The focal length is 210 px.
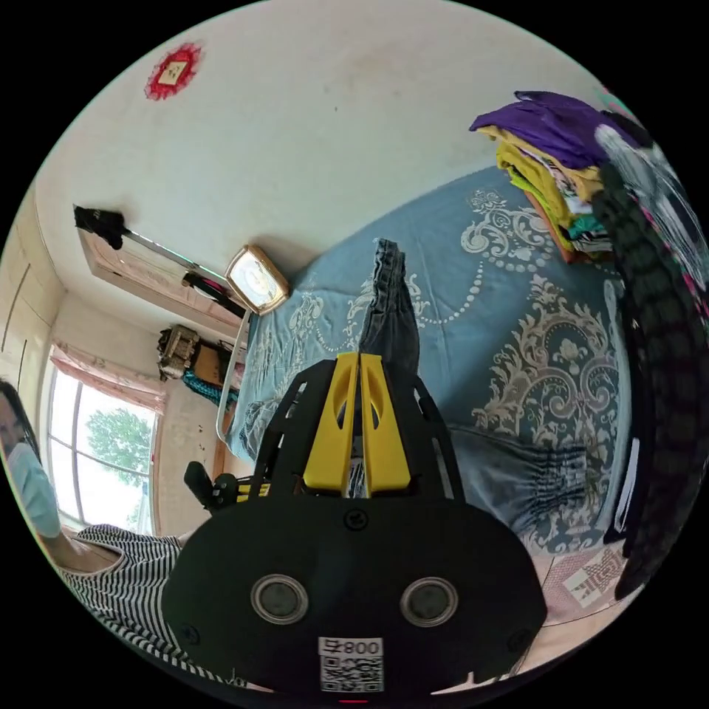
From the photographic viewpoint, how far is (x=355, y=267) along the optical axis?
0.580 m

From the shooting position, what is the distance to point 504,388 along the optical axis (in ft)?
0.812

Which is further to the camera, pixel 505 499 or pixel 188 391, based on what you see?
pixel 188 391

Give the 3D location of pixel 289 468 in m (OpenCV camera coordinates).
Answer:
(-0.023, 0.035, 0.061)

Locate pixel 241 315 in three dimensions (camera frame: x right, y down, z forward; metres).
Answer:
(-0.686, -0.271, 1.108)

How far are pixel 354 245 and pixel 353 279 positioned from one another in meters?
0.155

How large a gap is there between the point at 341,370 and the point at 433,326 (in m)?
0.303

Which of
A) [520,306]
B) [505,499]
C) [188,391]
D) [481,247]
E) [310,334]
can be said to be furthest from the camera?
[188,391]

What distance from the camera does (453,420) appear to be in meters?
0.284

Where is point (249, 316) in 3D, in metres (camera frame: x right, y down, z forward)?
(-0.591, -0.247, 1.041)

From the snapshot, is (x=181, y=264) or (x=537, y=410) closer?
(x=537, y=410)

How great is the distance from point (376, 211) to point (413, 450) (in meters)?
0.720

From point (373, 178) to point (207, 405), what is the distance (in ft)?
9.123

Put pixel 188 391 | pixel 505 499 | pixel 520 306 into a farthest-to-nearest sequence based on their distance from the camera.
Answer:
1. pixel 188 391
2. pixel 520 306
3. pixel 505 499

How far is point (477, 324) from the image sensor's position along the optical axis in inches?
11.91

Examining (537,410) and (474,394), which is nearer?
(537,410)

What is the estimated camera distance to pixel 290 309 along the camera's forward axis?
0.804m

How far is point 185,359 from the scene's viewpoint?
152.1 cm

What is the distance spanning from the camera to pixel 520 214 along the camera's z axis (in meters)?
0.280

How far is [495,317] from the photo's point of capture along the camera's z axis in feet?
0.930

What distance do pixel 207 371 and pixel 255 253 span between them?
5.159ft

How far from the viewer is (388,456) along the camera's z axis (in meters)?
0.067

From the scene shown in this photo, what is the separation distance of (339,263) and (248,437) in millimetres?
669
